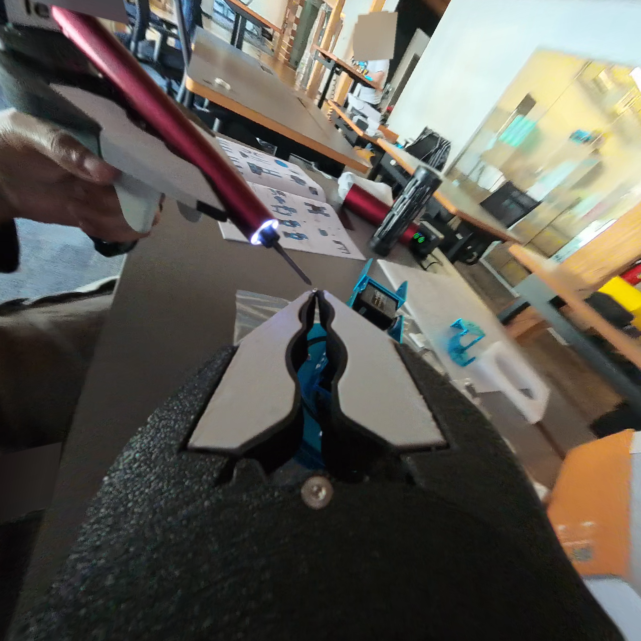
- distance camera to the grey table at (180, 294) (cm): 29
- distance camera to the spot at (477, 412) (cm): 7
- distance camera to the blue metal servo bracket assembly at (376, 305) (cm): 27
- distance camera to the red metal electric screwdriver at (163, 121) (cm): 14
